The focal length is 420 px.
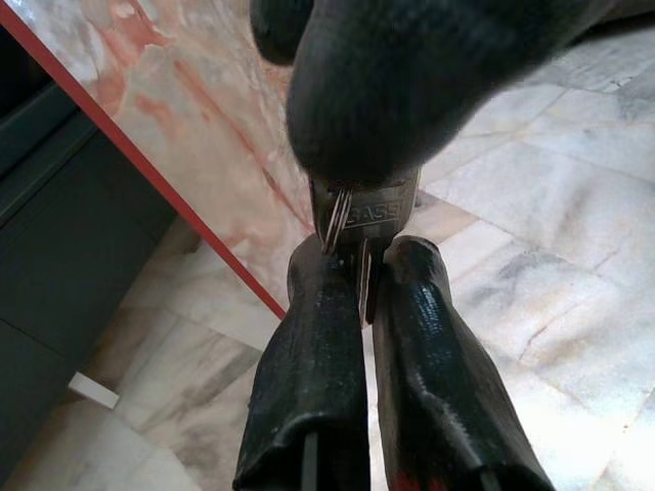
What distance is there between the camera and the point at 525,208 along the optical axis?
1.102 meters

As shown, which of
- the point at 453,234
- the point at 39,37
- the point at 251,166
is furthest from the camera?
the point at 453,234

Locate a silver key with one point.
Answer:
[370,220]

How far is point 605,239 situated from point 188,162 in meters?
0.956

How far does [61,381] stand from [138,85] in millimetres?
802

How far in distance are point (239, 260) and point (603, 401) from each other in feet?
2.332

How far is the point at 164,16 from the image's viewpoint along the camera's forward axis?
42.1cm

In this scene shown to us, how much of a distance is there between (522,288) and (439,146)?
97.7cm

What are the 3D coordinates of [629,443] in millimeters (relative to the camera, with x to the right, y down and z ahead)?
(504, 341, 696)

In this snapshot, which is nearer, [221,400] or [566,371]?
[566,371]

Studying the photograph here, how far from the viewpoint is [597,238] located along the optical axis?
3.188ft

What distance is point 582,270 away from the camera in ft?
3.057

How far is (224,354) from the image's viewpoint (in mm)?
1116

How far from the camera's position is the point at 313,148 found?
0.246ft

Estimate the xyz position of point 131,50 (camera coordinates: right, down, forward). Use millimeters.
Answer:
(-180, -173, 375)

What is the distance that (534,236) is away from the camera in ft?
3.391

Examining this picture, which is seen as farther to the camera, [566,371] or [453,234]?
[453,234]

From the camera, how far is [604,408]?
741mm
